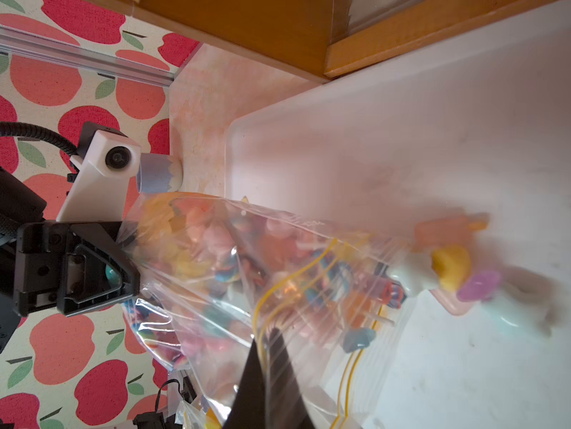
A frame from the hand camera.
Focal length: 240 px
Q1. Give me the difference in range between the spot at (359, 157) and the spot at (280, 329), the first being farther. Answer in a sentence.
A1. In this image, the spot at (359, 157) is behind the spot at (280, 329) by roughly 9 centimetres.

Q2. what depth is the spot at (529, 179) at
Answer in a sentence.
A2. The spot at (529, 179) has a depth from the camera of 12 centimetres.

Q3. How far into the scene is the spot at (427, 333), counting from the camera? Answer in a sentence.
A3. From the look of it, the spot at (427, 333) is 16 centimetres from the camera.

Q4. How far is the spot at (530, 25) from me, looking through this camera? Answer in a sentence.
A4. The distance between the lens and the spot at (530, 25) is 12 centimetres.

